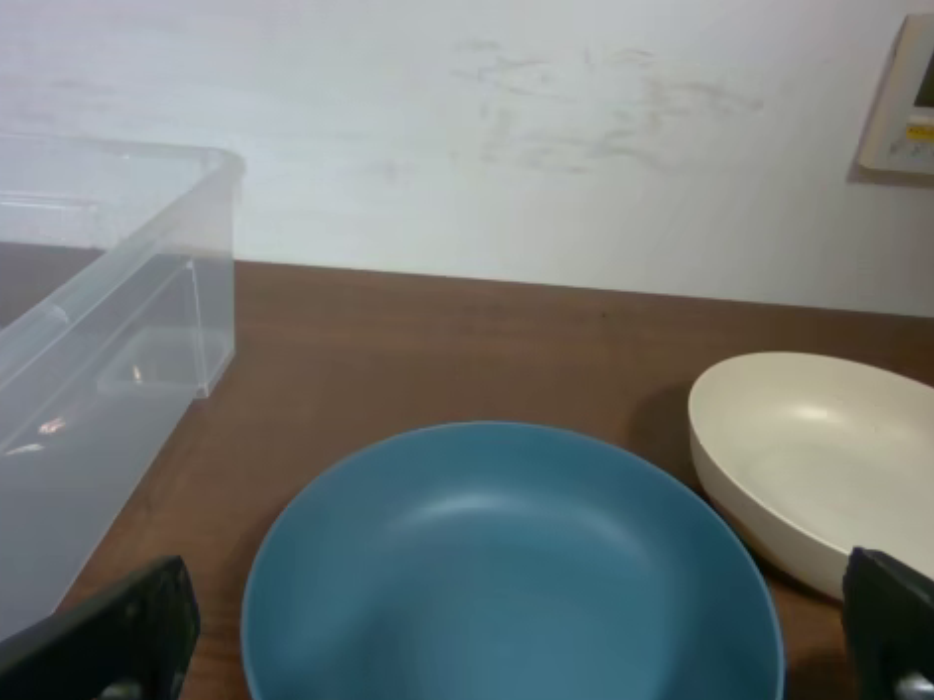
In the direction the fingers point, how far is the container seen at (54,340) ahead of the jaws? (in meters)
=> 0.143
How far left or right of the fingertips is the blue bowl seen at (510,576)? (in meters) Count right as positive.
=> 0.002
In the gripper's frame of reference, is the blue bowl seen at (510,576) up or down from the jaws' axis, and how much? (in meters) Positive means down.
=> 0.152
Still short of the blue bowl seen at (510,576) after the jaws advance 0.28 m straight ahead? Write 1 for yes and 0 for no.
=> 0
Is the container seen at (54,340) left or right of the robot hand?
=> left
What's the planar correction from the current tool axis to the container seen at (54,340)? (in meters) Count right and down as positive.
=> [-0.166, 0.021]
